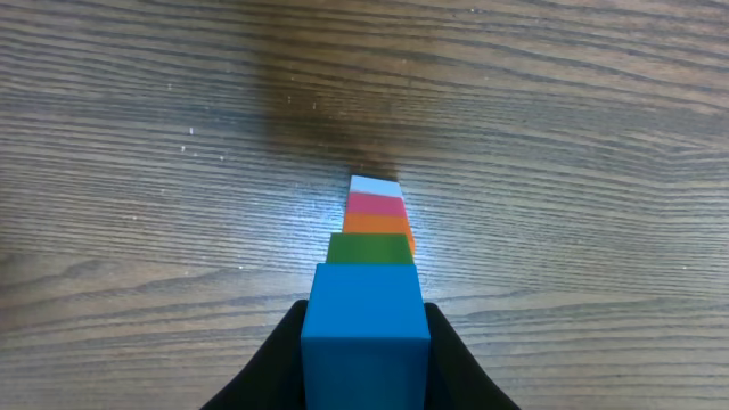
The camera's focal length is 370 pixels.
(1) Distance to the spot at x=525, y=148 exceeds distance to the blue cube at x=365, y=325 by how much?
Solution: The gap is 0.119 meters.
(2) Check which of the spot at x=512, y=283 and the spot at x=182, y=99 is farther from the camera.
Solution: The more distant is the spot at x=512, y=283.
(3) Judging from the image, how far is the spot at x=507, y=346 from the blue cube at x=365, y=325?
Solution: It's about 0.194 meters.
(4) How far is the spot at x=297, y=150 to the spot at x=525, y=148?
Solution: Close to 0.120 meters.
(5) How distant is the spot at x=512, y=283 from the spot at x=264, y=65?
Solution: 0.182 meters
(6) What's the depth of the spot at x=264, y=65 in this frame?
Solution: That's 0.183 meters.
(7) What is the distance between the camera and the spot at x=297, y=150?
Solution: Maybe 0.196 meters.
(8) Depth of the spot at x=507, y=346 minus depth of the spot at x=141, y=84?
Solution: Estimated 0.050 meters.
